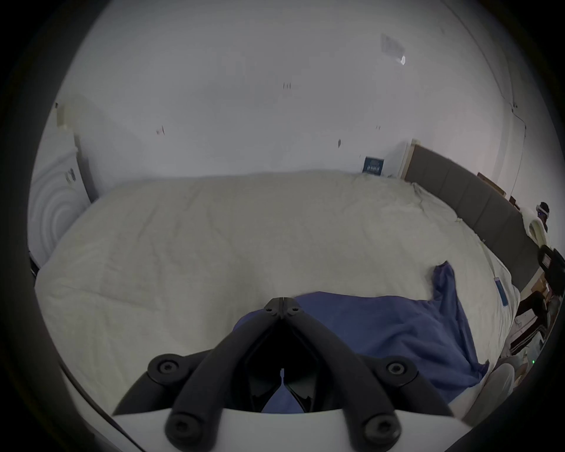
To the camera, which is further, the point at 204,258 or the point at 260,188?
the point at 260,188

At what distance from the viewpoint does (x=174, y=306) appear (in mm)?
241

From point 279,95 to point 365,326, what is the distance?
92.2 cm

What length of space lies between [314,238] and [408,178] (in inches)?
40.72

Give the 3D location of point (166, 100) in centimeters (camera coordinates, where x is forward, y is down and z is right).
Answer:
(51.8, -61.0, -56.0)

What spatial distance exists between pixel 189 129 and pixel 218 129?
15.1 centimetres

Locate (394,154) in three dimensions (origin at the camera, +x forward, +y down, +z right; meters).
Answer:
(0.966, -0.521, 0.813)

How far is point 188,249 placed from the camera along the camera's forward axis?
0.355 meters

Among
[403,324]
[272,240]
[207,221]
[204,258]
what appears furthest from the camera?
[207,221]

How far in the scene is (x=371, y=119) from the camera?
0.788 m

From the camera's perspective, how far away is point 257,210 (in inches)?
20.59

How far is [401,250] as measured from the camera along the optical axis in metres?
0.409

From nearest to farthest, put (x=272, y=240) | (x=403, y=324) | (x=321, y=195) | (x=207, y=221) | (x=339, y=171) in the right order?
(x=403, y=324) < (x=272, y=240) < (x=207, y=221) < (x=321, y=195) < (x=339, y=171)

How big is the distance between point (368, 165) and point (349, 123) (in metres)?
0.326

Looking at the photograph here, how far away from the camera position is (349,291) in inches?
12.02

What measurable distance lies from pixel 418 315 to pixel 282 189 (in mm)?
614

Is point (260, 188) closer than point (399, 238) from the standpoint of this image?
No

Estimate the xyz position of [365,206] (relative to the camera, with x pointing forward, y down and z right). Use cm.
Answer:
(59.7, -7.7, 32.3)

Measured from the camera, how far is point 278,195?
613mm

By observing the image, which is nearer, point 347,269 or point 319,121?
point 347,269

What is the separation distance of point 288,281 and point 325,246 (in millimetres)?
143

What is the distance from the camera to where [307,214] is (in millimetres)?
520

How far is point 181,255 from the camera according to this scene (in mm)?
338
